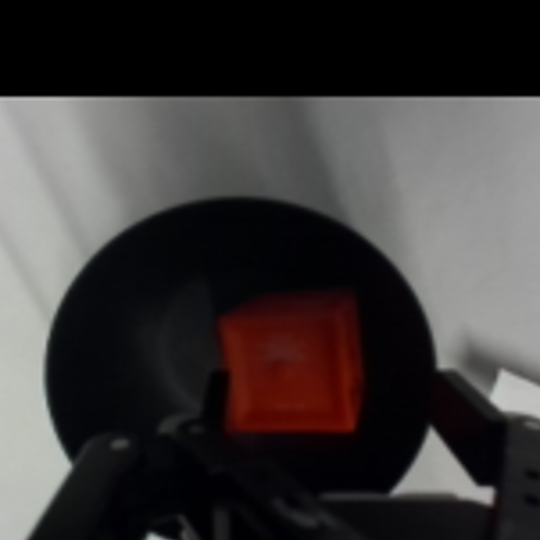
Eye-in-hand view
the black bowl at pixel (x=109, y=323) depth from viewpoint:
8.4 in
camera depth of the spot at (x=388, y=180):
9.2 in
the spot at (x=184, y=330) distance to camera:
9.6 in
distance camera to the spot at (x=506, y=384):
8.5 in
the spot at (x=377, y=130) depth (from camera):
9.0 in
